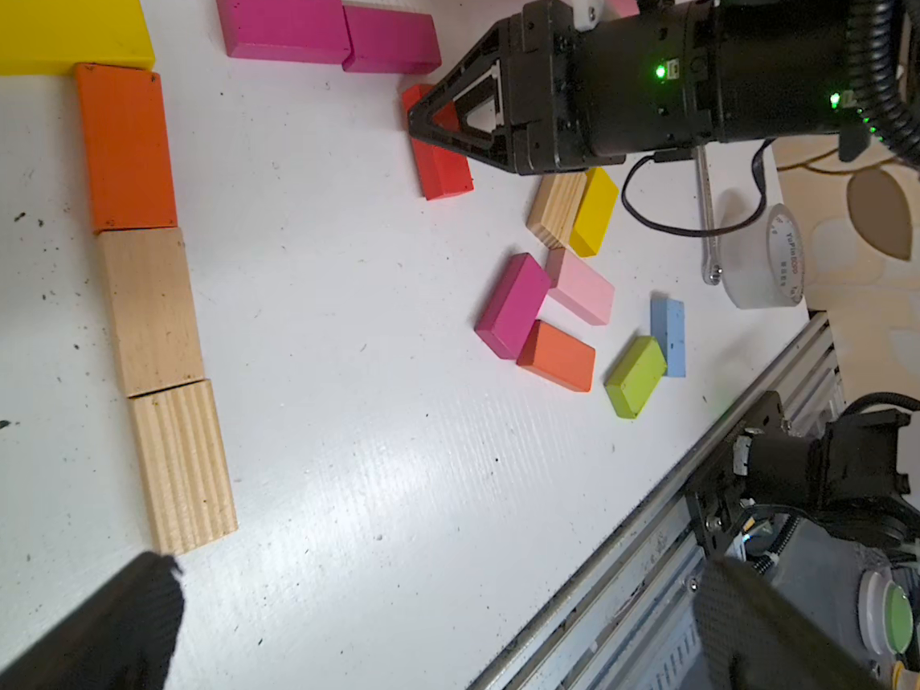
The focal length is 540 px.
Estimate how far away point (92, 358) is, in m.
0.21
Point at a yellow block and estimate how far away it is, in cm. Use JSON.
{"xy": [39, 29], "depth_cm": 19.7}
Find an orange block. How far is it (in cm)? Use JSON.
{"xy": [131, 189], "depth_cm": 20.9}
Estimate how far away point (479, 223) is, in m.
0.34
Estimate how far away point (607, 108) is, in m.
0.25
